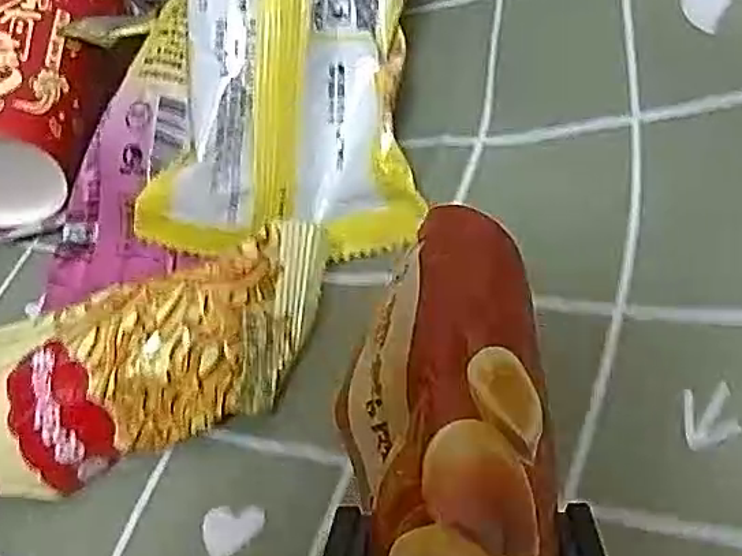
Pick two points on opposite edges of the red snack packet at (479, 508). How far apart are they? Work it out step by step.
Physical size ≈ 2.3 cm
Endpoints: (369, 517), (553, 503)
Size in the image = √((553 − 369)² + (517 − 503)²) = 185 px
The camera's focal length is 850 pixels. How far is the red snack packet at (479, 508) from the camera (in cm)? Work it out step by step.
Depth = focal length × physical size ÷ size in the image = 850 × 2.3 ÷ 185 = 10.6 cm
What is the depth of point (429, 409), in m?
0.106
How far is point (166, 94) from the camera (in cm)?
21.3
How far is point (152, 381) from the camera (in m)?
0.177
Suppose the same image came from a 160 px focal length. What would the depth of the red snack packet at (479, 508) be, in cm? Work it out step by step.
Depth = focal length × physical size ÷ size in the image = 160 × 2.3 ÷ 185 = 2.0 cm
